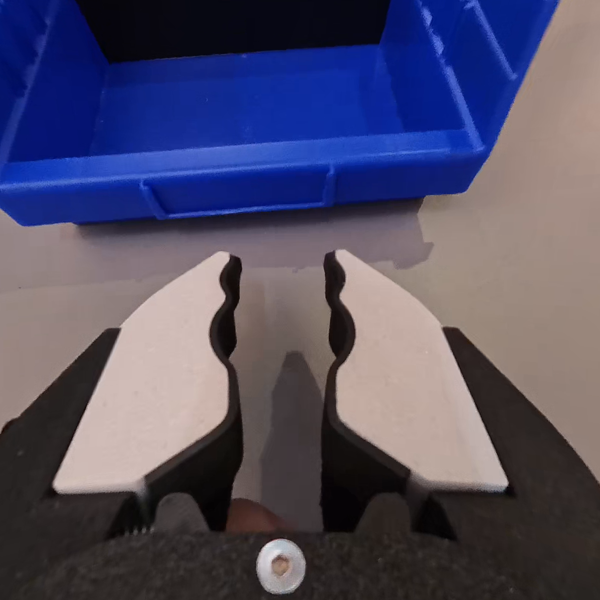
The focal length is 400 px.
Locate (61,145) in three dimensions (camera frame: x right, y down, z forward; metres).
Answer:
(-0.124, -0.081, 0.200)

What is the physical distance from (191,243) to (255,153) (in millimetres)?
65

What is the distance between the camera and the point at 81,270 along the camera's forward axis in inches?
7.78

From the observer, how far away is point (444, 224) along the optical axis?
0.682 ft

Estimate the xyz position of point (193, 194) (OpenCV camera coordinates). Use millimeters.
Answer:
(-46, -46, 169)

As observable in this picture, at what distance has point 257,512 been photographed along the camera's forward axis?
151mm

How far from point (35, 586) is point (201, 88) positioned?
267 mm

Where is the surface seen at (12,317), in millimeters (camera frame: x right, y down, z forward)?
(-138, 7, 187)

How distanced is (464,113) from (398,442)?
0.500 ft

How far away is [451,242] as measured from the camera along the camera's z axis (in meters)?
0.203

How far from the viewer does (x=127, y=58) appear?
25.9 centimetres

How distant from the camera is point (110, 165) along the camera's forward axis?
15.9 centimetres

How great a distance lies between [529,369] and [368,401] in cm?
13.1

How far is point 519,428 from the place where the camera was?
0.238ft

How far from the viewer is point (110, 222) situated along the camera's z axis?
0.688ft

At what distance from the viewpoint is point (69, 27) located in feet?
0.708
